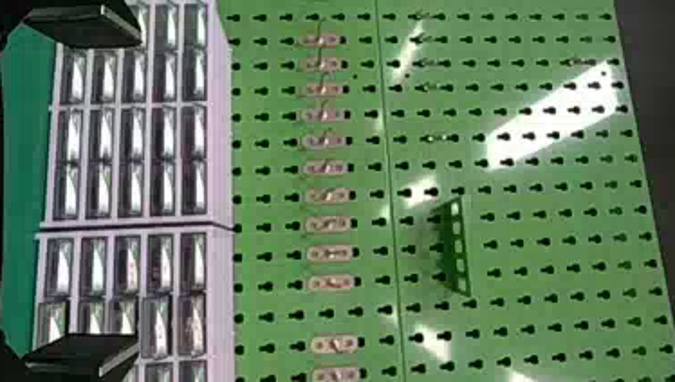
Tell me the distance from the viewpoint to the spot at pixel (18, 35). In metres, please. 0.475 m
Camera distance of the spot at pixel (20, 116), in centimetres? 47.2 cm
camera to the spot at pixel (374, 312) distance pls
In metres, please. 0.660 m
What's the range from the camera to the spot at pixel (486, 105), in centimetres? 74.3 cm
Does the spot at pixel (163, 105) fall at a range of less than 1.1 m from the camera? Yes
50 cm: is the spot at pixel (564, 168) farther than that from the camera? Yes
